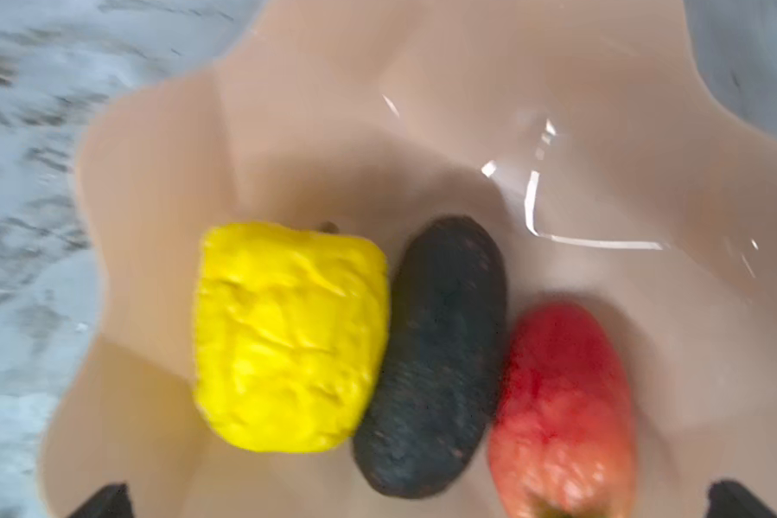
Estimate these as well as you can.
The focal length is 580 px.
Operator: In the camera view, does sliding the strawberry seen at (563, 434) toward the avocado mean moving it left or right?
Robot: left
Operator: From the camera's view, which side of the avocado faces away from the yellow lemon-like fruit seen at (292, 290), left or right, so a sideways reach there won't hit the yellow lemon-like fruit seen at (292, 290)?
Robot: right
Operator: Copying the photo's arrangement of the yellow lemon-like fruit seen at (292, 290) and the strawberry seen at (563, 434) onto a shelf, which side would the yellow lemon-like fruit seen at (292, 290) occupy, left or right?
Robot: left
